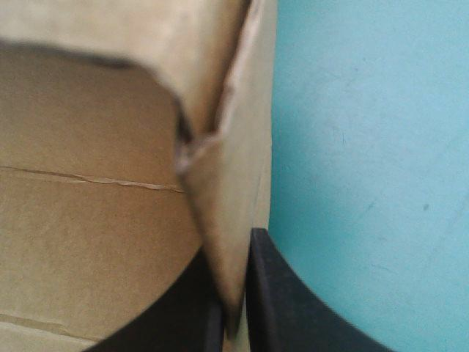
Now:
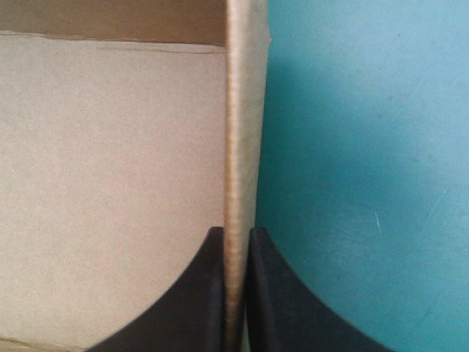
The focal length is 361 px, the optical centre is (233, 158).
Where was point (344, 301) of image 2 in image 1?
[314, 197]
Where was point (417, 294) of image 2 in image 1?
[366, 191]
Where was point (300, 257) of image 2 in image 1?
[287, 161]
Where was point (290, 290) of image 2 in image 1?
on the gripper
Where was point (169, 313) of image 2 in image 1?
on the gripper
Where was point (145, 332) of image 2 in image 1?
on the gripper
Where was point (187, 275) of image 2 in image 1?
on the gripper
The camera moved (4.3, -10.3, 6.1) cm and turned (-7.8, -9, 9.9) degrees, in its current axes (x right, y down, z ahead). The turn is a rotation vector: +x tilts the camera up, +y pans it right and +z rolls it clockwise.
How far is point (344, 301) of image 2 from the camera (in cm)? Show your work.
Match in image 1: (314, 197)
Lens distortion: small
Corrected for the turn = (314, 197) rotated by (7.8, 9, -9.9) degrees = (377, 128)
Shift in y = 128 - 301 = -173 px
Pixels from centre = 128 - 158 = -30 px
Depth = (focal length * move down - pixels from centre * move ahead) / shift = (361 * (-10.3) - (-30) * 6.1) / (-173) = (-3718.3 - (-183)) / (-173) = -3535.3 / (-173) = 20.4 cm
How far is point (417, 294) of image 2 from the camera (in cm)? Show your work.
Match in image 1: (366, 191)
Lens distortion: small
Corrected for the turn = (366, 191) rotated by (7.8, 9, -9.9) degrees = (435, 112)
Shift in y = 112 - 294 = -182 px
Pixels from centre = 112 - 158 = -46 px
Depth = (focal length * move down - pixels from centre * move ahead) / shift = (361 * (-10.3) - (-46) * 6.1) / (-182) = (-3718.3 - (-280.6)) / (-182) = -3437.7 / (-182) = 18.9 cm
